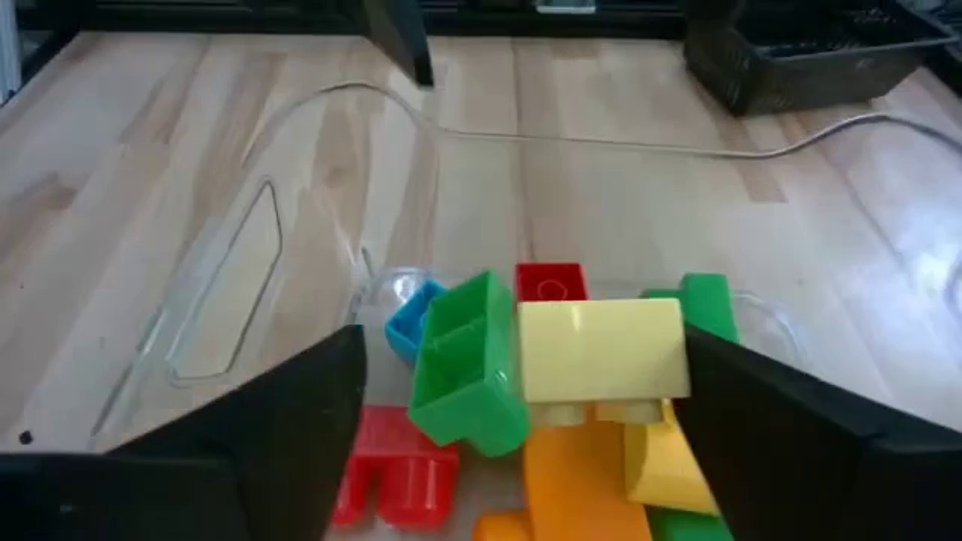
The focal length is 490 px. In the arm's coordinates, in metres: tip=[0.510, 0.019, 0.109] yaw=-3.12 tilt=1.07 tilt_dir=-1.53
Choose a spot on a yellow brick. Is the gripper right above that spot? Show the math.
Yellow brick: pixel (603, 346)
Where the gripper would land: (524, 351)
Offset right in the picture ~ 0.014 m
Offset up in the picture ~ -0.007 m
Picture right, in the arm's axes = (cos(yaw), sin(yaw)) = (cos(-3.12), sin(-3.12)) = (-1.000, -0.022)
Picture up, in the arm's axes = (-sin(yaw), cos(yaw)) = (0.022, -1.000)
Move = offset right * picture right + offset up * picture up = 0.014 * (-1.000, -0.022) + (-0.007) * (0.022, -1.000) = (-0.014, 0.007) m
New position = tip + move = (0.510, 0.019) + (-0.014, 0.007) = (0.496, 0.026) m
Length of the move = sqrt((-0.014)**2 + 0.007**2) = 0.016 m
Lined up (within 0.02 m)? 0.016 < 0.02, so yes
